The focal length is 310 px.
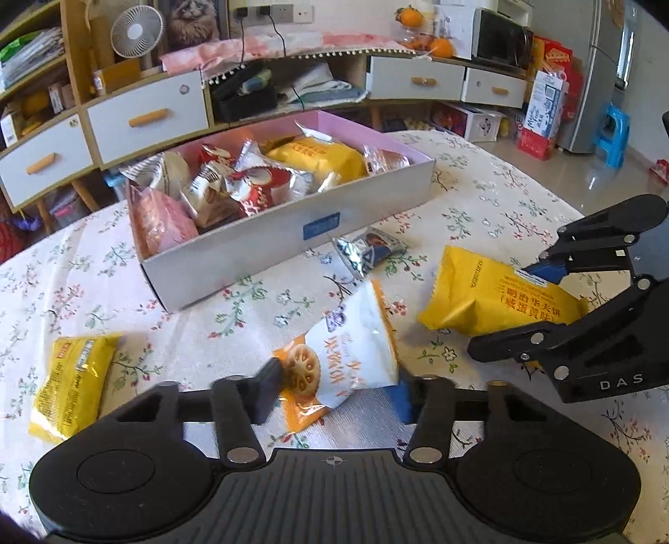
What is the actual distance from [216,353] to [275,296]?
5.4 cm

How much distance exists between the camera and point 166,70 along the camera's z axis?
64.4 cm

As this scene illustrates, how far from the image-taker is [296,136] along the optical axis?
0.927 feet

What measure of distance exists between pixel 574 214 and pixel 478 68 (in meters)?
1.163

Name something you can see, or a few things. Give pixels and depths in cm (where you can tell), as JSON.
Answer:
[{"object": "white-drawered cabinet", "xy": [146, 119], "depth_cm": 69.5}, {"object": "desk fan", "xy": [134, 31]}, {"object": "glossy tiled floor", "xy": [586, 176], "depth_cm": 126.3}]

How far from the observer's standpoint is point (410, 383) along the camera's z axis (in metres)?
0.100

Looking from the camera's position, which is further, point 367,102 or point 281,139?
point 367,102

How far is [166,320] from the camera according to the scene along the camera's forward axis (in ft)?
0.626

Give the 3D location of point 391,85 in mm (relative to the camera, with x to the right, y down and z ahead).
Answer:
(203, -741, 953)

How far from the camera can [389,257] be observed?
0.755ft

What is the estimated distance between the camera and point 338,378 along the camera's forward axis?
123mm

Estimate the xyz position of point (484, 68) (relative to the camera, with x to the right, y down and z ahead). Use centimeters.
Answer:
(66.1, -97.8, 101.2)

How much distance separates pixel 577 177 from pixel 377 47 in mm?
1235

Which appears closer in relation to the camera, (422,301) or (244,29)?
(422,301)

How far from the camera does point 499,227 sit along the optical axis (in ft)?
0.868

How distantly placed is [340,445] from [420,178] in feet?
0.737

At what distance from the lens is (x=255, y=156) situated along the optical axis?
0.262 metres

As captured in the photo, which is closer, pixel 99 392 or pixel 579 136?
pixel 99 392
